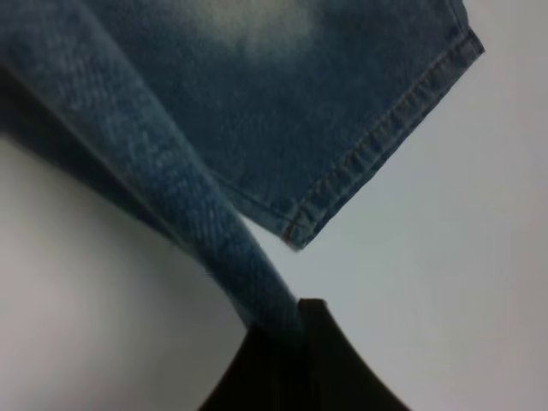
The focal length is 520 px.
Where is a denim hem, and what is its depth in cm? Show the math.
Pixel: (334, 190)
Edges: (286, 241), (478, 39)
Apparent size = √((478 - 286)² + (241 - 39)²) = 279 px
Real size ≈ 18.3 cm
Depth = focal length · real size / apparent size = 520 · 18.3 / 279 = 34.1 cm
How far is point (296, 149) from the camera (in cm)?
31.5
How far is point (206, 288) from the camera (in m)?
0.321
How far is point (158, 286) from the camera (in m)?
0.308
